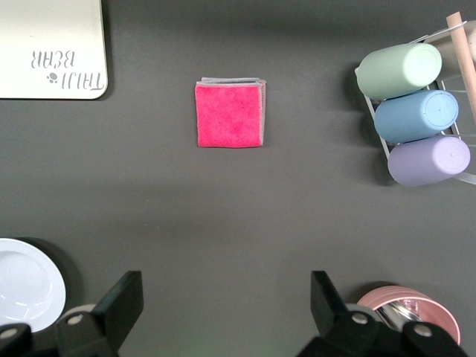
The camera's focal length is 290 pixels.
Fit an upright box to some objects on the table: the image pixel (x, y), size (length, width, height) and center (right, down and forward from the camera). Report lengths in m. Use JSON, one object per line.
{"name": "pink cloth", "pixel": [230, 113], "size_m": [0.122, 0.122, 0.020], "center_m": [-0.013, -0.117, 0.523]}

